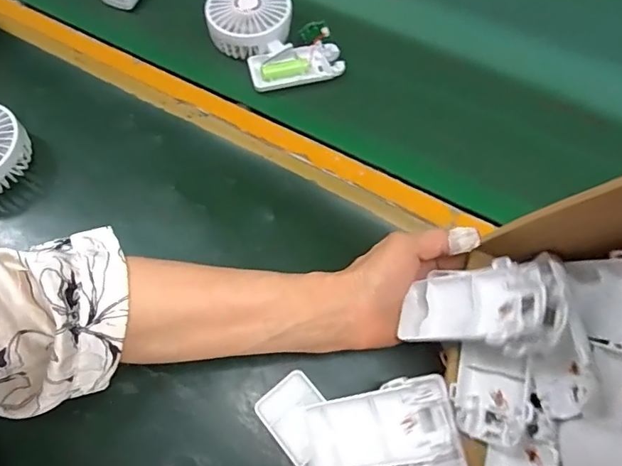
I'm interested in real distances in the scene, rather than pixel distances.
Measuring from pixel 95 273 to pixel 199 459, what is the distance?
6.54 inches

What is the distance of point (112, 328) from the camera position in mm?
292

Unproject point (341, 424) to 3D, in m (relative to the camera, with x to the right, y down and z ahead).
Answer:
(0.019, 0.133, 0.342)

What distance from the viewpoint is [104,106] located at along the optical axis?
0.46 metres

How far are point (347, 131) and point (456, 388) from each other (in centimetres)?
28.0

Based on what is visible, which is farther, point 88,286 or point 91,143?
point 91,143

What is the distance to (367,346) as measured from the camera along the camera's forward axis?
1.108 ft

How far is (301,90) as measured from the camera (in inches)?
19.73

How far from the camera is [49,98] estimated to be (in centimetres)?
46.5

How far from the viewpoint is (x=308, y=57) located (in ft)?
1.66

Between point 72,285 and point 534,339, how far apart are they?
275 mm

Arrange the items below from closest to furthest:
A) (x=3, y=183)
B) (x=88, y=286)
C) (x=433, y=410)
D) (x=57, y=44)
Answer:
(x=88, y=286) < (x=433, y=410) < (x=3, y=183) < (x=57, y=44)

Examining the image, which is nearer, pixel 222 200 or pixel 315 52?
pixel 222 200

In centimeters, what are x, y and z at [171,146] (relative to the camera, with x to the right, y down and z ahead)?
(-13.6, -8.4, 44.6)

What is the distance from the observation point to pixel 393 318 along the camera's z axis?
33.8 centimetres

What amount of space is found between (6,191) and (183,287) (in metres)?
0.24

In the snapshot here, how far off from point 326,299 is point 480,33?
0.45 meters

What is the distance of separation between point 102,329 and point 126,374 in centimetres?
8.9

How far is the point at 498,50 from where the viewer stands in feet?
1.99

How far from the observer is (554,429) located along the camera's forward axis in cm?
29.7

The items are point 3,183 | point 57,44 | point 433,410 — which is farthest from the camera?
point 57,44

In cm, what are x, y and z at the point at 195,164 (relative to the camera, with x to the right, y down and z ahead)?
(-11.1, -6.5, 43.9)

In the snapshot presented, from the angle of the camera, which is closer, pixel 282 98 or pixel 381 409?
pixel 381 409
